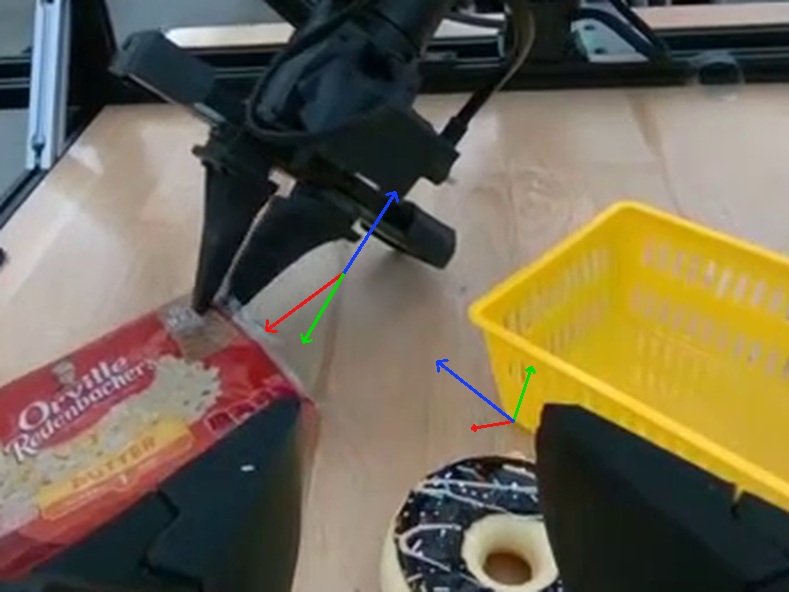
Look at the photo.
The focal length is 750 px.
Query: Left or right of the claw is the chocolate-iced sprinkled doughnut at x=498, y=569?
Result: right
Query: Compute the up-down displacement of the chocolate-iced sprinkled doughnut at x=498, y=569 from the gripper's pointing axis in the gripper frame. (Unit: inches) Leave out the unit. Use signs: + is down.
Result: 4.4
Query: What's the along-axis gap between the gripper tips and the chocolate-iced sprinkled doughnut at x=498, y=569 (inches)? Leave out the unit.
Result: 3.9
